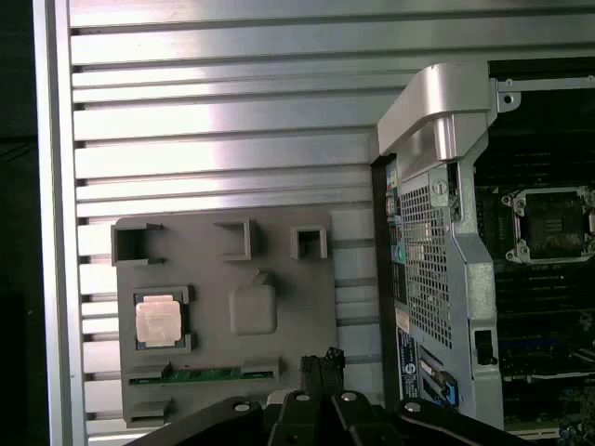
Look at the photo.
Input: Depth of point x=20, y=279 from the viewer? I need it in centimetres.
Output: 120 centimetres
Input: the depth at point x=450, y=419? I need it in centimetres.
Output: 10 centimetres
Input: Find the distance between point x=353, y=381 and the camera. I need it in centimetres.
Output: 38 centimetres
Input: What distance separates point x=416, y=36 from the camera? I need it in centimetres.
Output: 39 centimetres
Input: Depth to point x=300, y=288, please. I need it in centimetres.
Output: 37 centimetres
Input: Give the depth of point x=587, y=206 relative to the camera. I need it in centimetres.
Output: 36 centimetres
